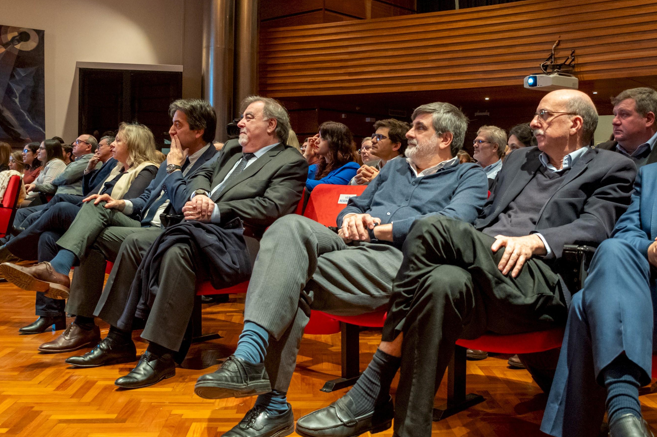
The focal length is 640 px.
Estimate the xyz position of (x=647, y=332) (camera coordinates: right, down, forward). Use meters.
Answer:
(0.75, 0.27, 1.45)

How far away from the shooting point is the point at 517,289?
1699 mm

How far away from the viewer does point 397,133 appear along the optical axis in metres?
3.88

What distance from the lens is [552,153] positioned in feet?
7.08

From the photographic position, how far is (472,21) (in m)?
7.71

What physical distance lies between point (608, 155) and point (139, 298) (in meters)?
1.88

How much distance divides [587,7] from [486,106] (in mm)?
2881

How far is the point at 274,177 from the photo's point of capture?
9.26ft

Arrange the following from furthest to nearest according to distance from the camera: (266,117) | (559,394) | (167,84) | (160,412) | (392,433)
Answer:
(167,84) > (266,117) > (160,412) > (392,433) > (559,394)

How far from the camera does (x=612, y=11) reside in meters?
6.74

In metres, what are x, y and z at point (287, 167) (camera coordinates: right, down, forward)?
(-0.18, -0.23, 2.83)

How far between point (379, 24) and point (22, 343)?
642cm

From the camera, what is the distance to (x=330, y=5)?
922cm

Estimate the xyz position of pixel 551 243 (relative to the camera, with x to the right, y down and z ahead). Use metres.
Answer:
(0.66, 0.07, 1.83)

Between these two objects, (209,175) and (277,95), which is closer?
(209,175)

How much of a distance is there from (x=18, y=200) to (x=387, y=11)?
6619mm

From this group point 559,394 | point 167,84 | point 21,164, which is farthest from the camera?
point 167,84

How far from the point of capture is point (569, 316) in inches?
63.0

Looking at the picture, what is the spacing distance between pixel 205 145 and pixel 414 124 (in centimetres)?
138

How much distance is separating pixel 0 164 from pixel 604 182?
6.19m

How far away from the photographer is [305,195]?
3109mm

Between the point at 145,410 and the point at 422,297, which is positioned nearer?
the point at 422,297
